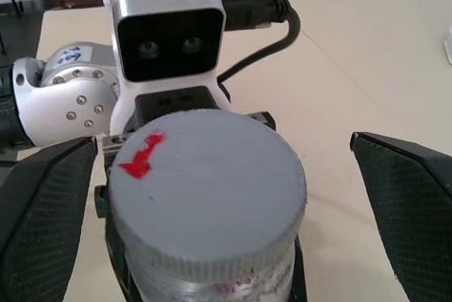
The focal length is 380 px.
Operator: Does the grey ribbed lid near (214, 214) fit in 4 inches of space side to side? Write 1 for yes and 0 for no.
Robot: 1
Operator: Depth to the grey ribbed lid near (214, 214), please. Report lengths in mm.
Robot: The range from the camera to the grey ribbed lid near (214, 214) is 77 millimeters.
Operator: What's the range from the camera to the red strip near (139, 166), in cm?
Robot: The red strip near (139, 166) has a depth from the camera of 8.8 centimeters.
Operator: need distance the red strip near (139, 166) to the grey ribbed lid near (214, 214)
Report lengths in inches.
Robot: The vector from the red strip near (139, 166) to the grey ribbed lid near (214, 214) has a length of 0.9 inches.
